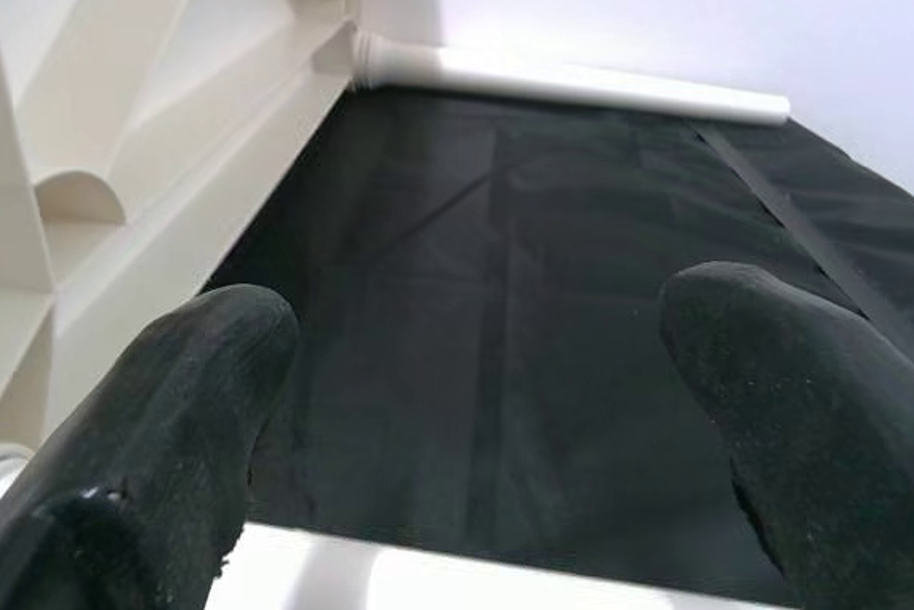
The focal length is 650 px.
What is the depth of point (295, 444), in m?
0.246
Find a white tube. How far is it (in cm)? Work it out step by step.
Position in the image: (384, 60)
Edges: (356, 59), (788, 100)
Size in the image = sqrt((788 - 356)^2 + (100 - 59)^2) = 434 px
Physical size: about 41.0 cm
Distance from the camera = focal length * physical size / size in the image = 650 * 41.0 / 434 = 61.4 cm
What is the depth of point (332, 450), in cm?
24.5
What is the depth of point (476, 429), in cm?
26.4
